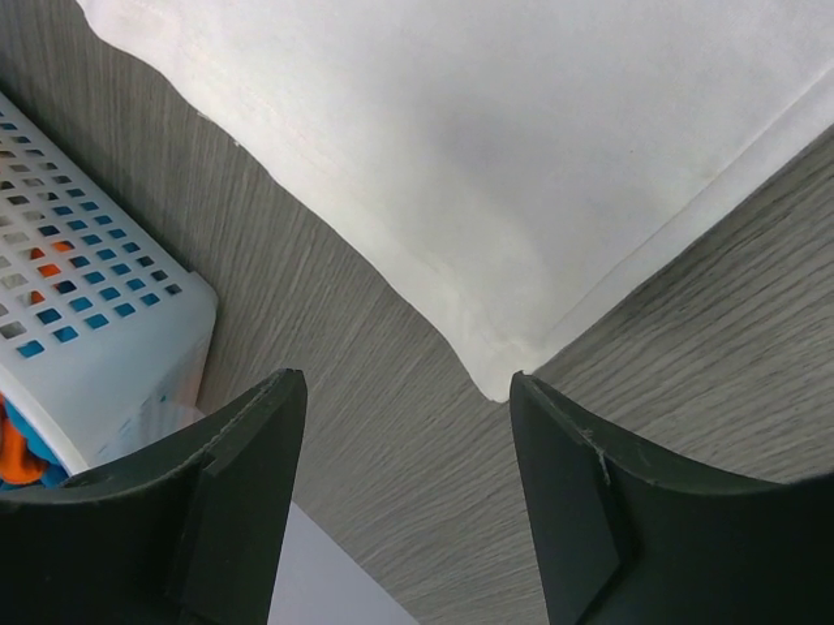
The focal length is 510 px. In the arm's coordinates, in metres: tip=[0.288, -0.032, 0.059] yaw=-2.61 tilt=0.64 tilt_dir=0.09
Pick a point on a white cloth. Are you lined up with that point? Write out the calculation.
White cloth: at (519, 155)
Spot straight below the gripper: (478, 306)
Error right in the picture ≈ 0.007 m
Error up in the picture ≈ 0.054 m
Picture right, in the arm's axes = (cos(yaw), sin(yaw)) = (cos(-2.61), sin(-2.61)) = (-0.862, -0.507)
Picture up, in the arm's axes = (-sin(yaw), cos(yaw)) = (0.507, -0.862)
Move = error right × picture right + error up × picture up = 0.007 × (-0.862, -0.507) + 0.054 × (0.507, -0.862) = (0.021, -0.050) m
Goal = tip + move = (0.288, -0.032) + (0.021, -0.050) = (0.309, -0.082) m
Length of the move = √(0.021² + (-0.050)²) = 0.054 m
Lined up (within 0.02 m)? 0.054 ≥ 0.02, so no
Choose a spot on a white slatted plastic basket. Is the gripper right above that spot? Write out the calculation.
White slatted plastic basket: at (106, 322)
Spot straight below the gripper: (478, 306)
Error right in the picture ≈ -0.149 m
Error up in the picture ≈ -0.031 m
Picture right, in the arm's axes = (cos(yaw), sin(yaw)) = (cos(-2.61), sin(-2.61)) = (-0.862, -0.507)
Picture up, in the arm's axes = (-sin(yaw), cos(yaw)) = (0.507, -0.862)
Move = error right × picture right + error up × picture up = -0.149 × (-0.862, -0.507) + (-0.031) × (0.507, -0.862) = (0.113, 0.102) m
Goal = tip + move = (0.288, -0.032) + (0.113, 0.102) = (0.401, 0.070) m
Length of the move = √(0.113² + 0.102²) = 0.152 m
Lined up (within 0.02 m)? 0.152 ≥ 0.02, so no
